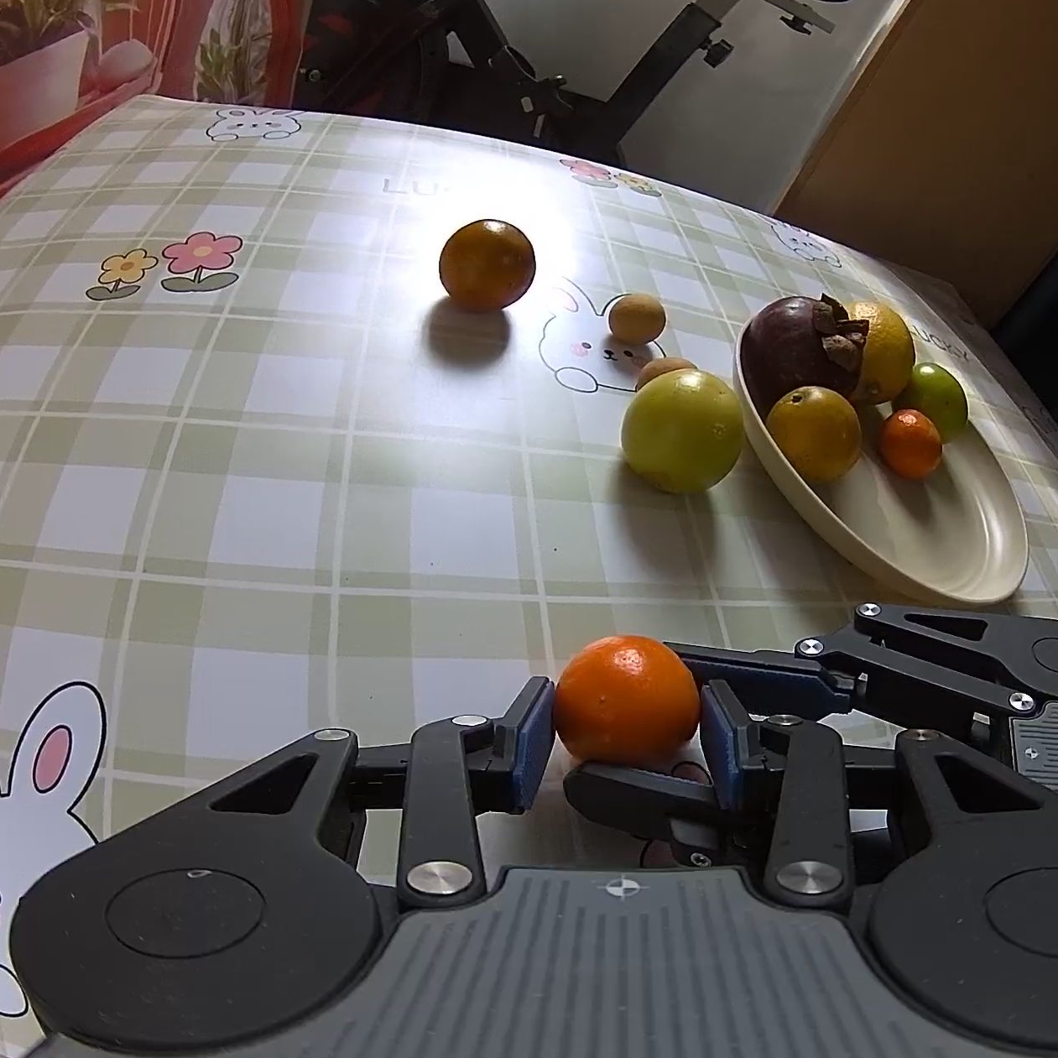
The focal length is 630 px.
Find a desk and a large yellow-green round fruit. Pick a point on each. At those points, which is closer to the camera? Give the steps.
Desk: pixel (302, 449), depth ≈ 19.3 cm
Large yellow-green round fruit: pixel (681, 432), depth ≈ 22.1 cm
Comparison: 19.3 < 22.1
Closer to the camera: desk
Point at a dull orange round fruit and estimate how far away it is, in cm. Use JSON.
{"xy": [487, 264], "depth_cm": 24.3}
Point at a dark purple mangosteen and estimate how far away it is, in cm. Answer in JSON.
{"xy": [793, 357], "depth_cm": 27.0}
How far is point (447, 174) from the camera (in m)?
0.341
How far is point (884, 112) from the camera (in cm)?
53.1
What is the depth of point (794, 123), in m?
1.090
